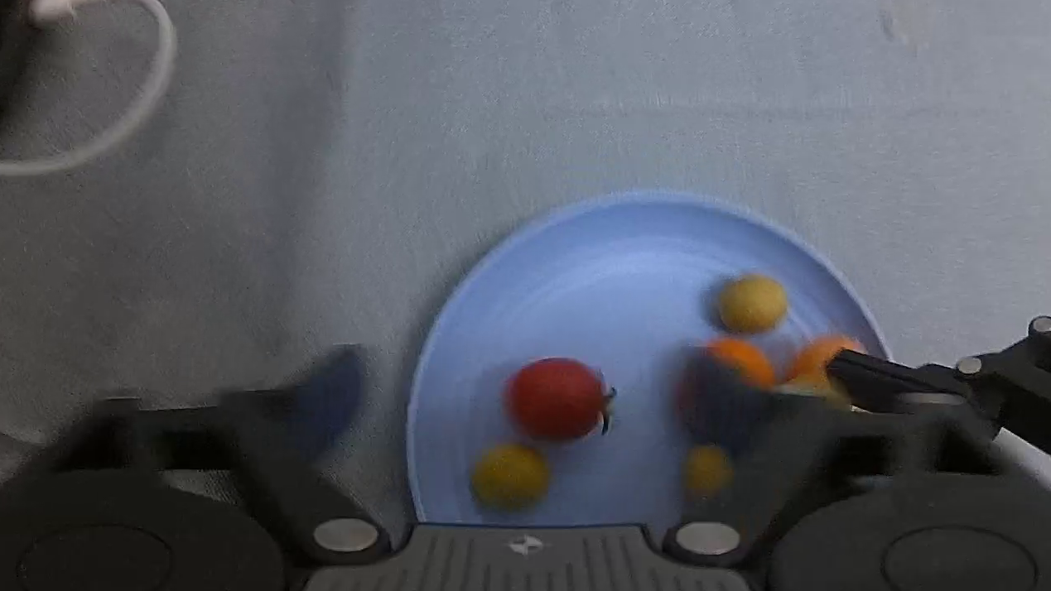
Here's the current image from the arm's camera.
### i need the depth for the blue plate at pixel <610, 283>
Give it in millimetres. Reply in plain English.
The blue plate at pixel <610, 283> lies at roughly 247 millimetres from the camera.

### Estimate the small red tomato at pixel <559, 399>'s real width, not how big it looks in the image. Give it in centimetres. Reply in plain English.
A grasp on the small red tomato at pixel <559, 399> requires a jaw opening of about 3.6 centimetres.

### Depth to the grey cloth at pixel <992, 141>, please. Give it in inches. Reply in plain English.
Seen from the camera, the grey cloth at pixel <992, 141> lies at a depth of 12.3 inches.

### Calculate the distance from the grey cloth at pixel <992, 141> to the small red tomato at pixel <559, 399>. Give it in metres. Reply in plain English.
Between the grey cloth at pixel <992, 141> and the small red tomato at pixel <559, 399>, the distance is 0.327 metres.

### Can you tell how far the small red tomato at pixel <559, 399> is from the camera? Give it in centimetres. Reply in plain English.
From where the picture was taken, the small red tomato at pixel <559, 399> is about 19.8 centimetres away.

